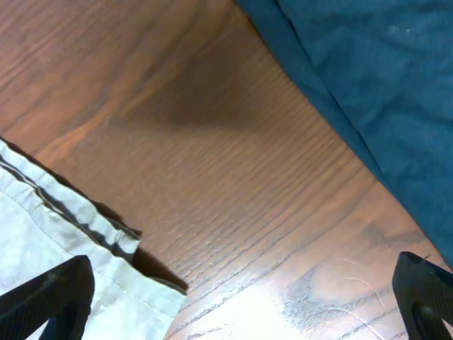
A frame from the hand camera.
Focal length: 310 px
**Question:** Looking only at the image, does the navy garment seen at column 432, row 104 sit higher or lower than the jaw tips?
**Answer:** higher

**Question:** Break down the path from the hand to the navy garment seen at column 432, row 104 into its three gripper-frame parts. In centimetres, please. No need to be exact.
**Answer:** right by 14 cm, then up by 2 cm, then forward by 16 cm

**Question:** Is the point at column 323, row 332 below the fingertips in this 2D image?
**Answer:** yes

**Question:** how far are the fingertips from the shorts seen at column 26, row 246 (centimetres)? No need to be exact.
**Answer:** 22 cm

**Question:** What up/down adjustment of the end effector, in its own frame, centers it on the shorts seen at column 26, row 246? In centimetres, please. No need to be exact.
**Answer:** down by 8 cm

